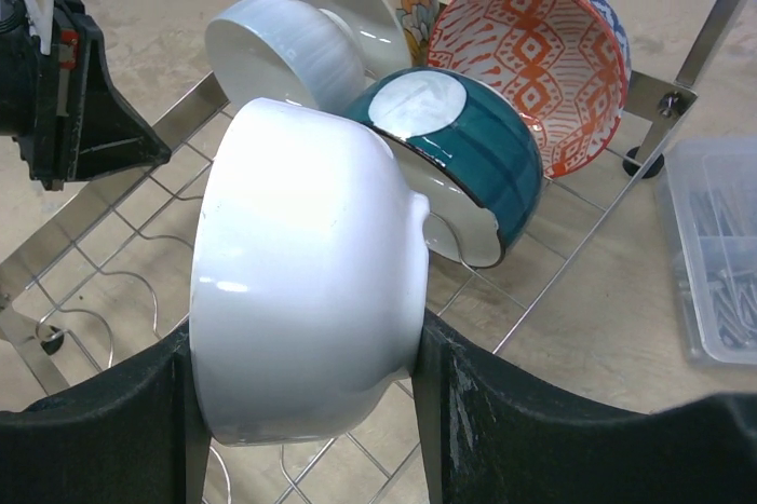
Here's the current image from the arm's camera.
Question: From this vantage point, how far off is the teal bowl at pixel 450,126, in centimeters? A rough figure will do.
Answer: 20 centimeters

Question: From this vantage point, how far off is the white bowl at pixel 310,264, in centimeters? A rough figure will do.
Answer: 10 centimeters

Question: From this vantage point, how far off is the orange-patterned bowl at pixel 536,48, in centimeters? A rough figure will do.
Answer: 29 centimeters

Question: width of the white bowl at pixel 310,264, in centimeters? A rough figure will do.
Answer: 6 centimeters

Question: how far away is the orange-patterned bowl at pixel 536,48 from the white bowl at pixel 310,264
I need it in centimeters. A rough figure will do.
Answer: 27 centimeters

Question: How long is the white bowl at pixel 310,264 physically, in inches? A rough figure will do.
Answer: 3 inches

